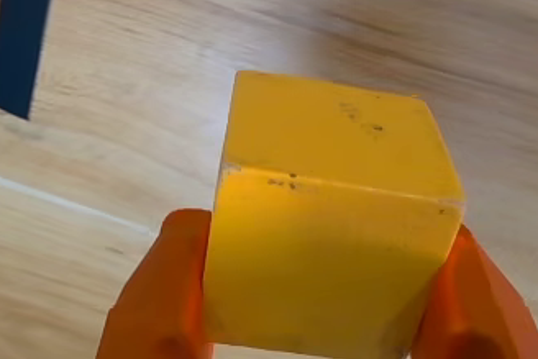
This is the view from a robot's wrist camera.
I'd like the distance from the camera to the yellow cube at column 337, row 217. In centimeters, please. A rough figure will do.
11

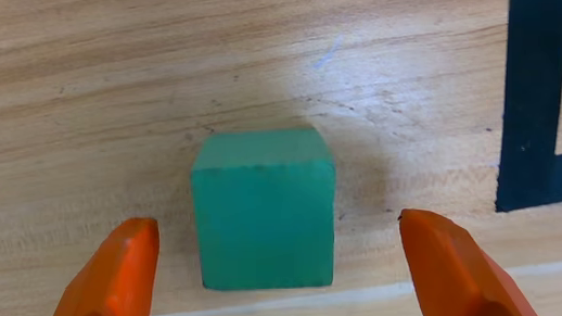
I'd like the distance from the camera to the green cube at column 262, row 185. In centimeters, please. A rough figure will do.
12

